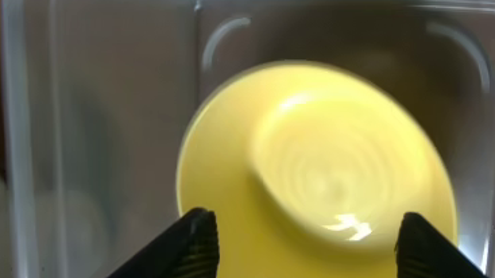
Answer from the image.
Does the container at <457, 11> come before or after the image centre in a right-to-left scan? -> before
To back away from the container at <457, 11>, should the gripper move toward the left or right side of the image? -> left
